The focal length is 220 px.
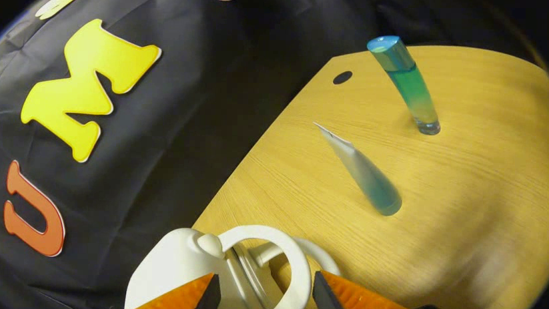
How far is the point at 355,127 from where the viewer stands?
0.327 metres

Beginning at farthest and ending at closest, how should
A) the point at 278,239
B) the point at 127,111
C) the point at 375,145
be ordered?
the point at 127,111
the point at 375,145
the point at 278,239

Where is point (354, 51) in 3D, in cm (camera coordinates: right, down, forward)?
(26.4, -40.2, 59.6)

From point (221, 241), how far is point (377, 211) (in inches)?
6.72

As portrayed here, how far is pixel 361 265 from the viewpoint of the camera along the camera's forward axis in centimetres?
17.0

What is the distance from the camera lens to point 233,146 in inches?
19.89

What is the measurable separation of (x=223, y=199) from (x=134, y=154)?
24.4 cm

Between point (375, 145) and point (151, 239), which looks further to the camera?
point (151, 239)

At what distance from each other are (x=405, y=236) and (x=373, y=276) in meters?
0.055

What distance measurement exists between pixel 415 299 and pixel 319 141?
30.9cm

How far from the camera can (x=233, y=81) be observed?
18.27 inches

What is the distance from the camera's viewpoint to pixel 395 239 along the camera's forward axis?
0.552ft

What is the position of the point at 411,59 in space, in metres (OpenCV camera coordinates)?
(0.125, -0.106, 0.146)

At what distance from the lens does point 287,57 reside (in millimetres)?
507

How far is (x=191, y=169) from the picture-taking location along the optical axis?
470 millimetres

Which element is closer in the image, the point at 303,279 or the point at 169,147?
the point at 303,279

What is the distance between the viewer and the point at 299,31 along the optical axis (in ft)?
1.633
